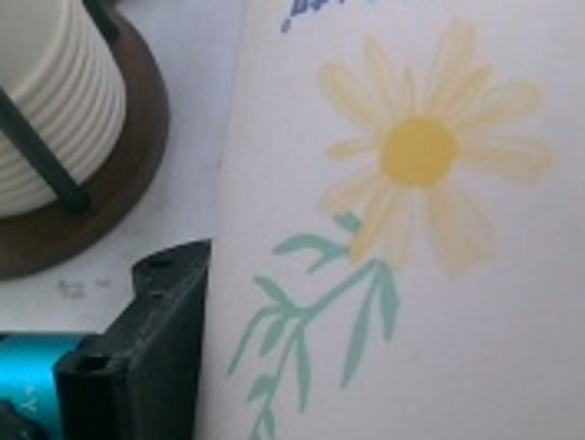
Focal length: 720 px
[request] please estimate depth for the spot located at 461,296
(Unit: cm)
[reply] 6.7 cm
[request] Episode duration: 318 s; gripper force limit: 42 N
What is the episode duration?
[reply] The episode duration is 318 s.
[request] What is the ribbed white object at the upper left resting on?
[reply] It is resting on a round brown base.
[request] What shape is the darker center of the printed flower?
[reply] Round
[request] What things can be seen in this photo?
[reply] White surface with a flower print, ribbed white object on a brown base, black part, shiny blue object
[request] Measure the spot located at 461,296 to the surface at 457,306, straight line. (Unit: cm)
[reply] 0.1 cm
